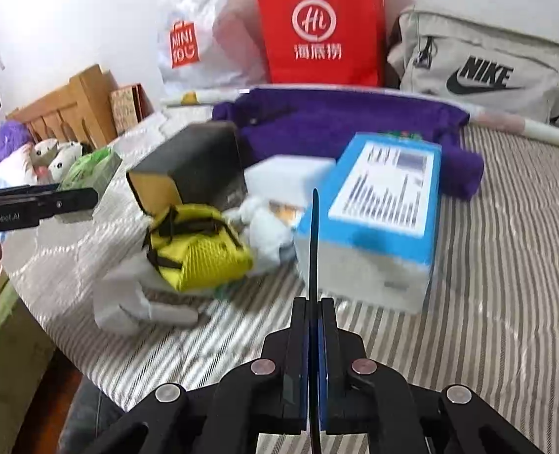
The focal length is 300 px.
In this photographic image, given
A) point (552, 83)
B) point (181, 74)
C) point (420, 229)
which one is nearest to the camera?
point (420, 229)

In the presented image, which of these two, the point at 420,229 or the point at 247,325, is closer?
the point at 420,229

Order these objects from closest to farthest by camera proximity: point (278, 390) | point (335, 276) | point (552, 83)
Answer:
point (278, 390)
point (335, 276)
point (552, 83)

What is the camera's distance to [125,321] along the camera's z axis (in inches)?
8.33

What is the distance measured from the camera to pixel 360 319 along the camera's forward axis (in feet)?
0.668

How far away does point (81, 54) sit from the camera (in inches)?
34.53

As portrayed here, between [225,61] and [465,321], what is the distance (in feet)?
1.971

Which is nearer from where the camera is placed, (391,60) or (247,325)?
(247,325)

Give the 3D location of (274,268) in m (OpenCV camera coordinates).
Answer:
(-0.004, 0.034, 0.249)

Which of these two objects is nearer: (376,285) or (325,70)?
(376,285)

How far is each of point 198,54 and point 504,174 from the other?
0.583 meters

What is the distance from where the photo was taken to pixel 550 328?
156 millimetres

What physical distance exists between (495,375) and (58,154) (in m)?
1.598

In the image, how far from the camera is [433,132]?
1.111 feet

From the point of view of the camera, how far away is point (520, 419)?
0.120 meters

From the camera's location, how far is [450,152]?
0.269 metres

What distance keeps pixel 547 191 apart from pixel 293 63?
1.645 ft

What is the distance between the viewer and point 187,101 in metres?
0.615

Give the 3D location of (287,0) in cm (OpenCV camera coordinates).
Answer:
(0.3, -42.0, 45.6)

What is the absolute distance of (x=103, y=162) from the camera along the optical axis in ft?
0.810

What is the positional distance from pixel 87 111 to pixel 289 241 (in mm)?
1074

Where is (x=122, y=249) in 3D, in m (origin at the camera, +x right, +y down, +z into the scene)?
(-0.173, 0.024, 0.303)

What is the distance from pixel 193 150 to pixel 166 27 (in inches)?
18.38
